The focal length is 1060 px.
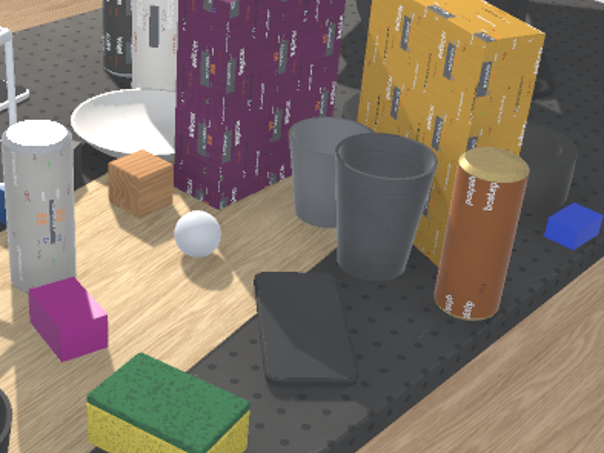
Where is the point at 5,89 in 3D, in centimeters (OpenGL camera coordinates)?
(-32.6, 15.1, -115.3)

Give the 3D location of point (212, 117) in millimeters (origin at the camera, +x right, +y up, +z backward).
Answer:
(-79, 97, -939)

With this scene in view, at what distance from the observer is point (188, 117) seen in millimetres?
961

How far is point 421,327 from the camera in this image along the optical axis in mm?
852

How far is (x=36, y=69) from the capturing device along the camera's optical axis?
48.29 inches

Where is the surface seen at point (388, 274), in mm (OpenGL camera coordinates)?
(72, -40, -902)

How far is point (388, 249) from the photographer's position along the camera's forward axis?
88.3 centimetres

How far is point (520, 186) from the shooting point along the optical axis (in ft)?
2.645

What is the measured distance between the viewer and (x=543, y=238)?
989mm

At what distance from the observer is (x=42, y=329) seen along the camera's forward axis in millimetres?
788

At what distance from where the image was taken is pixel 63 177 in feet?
2.602

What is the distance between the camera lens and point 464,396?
176.4 centimetres

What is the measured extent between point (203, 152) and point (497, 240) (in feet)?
0.943
